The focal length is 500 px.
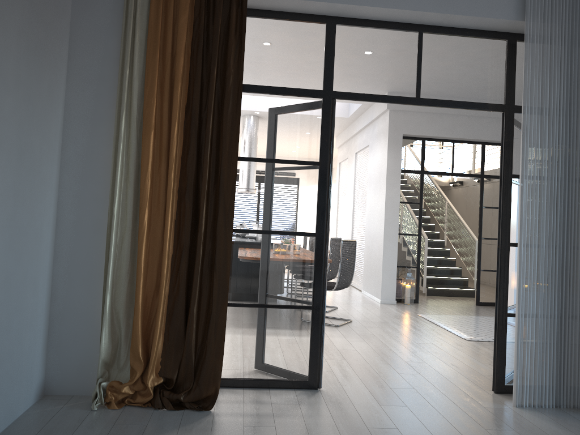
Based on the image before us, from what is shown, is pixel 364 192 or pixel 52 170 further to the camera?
pixel 364 192

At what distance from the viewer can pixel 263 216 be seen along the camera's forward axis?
3.59 metres

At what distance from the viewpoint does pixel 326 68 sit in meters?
3.66

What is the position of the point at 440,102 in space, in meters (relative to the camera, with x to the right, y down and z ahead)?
(1.12, -0.76, 3.73)

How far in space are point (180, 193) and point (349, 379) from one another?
1.93m

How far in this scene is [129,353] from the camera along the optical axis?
10.5 feet

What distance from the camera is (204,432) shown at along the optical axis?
9.03 ft

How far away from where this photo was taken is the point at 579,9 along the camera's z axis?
3.61m

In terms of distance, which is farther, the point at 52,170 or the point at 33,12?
the point at 52,170

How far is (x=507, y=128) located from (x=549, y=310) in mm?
1351

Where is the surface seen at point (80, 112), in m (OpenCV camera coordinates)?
(-1.37, -0.60, 3.28)

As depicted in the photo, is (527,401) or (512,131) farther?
(512,131)

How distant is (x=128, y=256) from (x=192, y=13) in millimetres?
1648

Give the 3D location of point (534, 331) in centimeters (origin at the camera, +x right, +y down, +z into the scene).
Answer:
(169, 88, 347)

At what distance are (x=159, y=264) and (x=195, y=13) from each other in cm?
165

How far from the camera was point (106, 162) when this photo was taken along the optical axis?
328cm

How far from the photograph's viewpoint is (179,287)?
318 cm

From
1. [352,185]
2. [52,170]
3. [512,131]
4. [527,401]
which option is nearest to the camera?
[52,170]

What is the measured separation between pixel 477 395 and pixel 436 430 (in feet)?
2.81

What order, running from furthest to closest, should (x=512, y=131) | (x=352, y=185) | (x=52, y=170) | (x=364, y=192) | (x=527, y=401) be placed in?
1. (x=352, y=185)
2. (x=364, y=192)
3. (x=512, y=131)
4. (x=527, y=401)
5. (x=52, y=170)

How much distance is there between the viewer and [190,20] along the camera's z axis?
3325mm

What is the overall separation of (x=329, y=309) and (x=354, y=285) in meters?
2.89

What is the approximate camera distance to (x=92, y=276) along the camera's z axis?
128 inches
